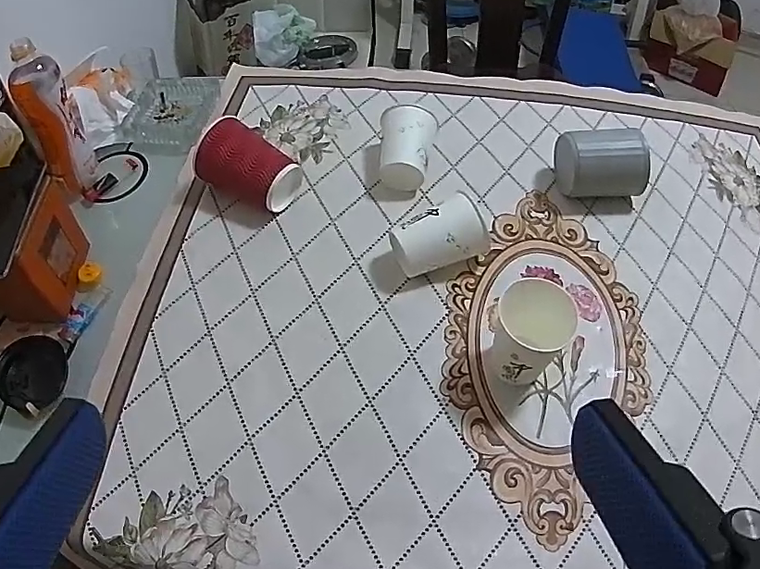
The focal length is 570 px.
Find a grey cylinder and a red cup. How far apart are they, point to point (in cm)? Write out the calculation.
Grey cylinder: at (590, 162), depth ≈ 53.5 cm
Red cup: at (235, 162), depth ≈ 56.8 cm
Offset across the image ≈ 36.1 cm
Depth offset = 56.8 - 53.5 = 3.3 cm
Total distance = √(offset across the image² + depth offset²) = √(36.1² + 3.3²) = 36.3 cm
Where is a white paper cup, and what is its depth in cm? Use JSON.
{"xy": [410, 128], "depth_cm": 59.2}
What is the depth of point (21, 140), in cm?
52.8
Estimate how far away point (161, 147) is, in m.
0.688
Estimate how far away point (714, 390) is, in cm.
41.6
